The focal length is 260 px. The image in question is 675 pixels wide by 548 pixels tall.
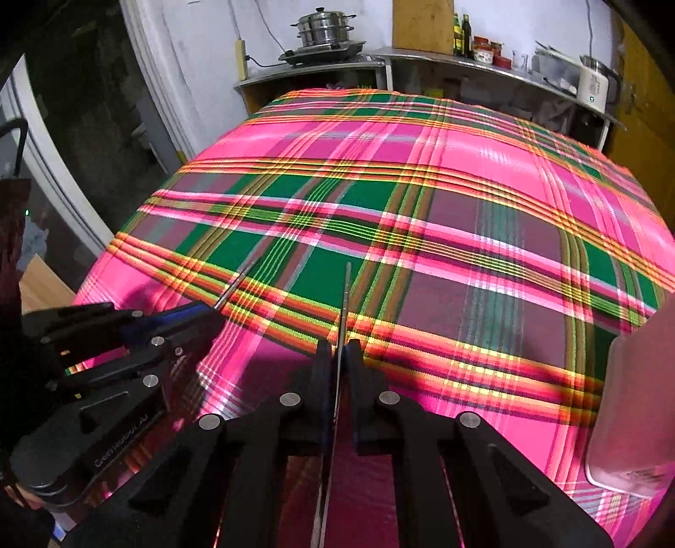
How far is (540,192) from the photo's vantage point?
16.8cm

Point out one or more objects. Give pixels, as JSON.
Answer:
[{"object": "pink container", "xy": [633, 404]}]

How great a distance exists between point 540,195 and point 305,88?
1.25 meters

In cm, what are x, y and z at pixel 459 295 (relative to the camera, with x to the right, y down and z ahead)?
(6.9, 0.7, 13.2)

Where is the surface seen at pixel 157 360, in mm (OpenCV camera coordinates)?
(-79, 35, 93)

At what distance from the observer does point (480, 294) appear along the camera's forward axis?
0.13m

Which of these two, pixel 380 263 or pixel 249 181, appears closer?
pixel 380 263

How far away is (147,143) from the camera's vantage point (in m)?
1.67

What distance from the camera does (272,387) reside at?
0.12 meters

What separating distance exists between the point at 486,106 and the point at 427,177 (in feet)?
4.27

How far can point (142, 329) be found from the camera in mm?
108

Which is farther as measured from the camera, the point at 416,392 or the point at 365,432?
the point at 416,392

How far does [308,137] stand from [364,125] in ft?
0.23

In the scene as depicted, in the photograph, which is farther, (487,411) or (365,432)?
(487,411)

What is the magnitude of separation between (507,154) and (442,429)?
0.899 feet

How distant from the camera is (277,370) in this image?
0.413 ft

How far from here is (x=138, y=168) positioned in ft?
6.67

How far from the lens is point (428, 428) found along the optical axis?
0.06 m
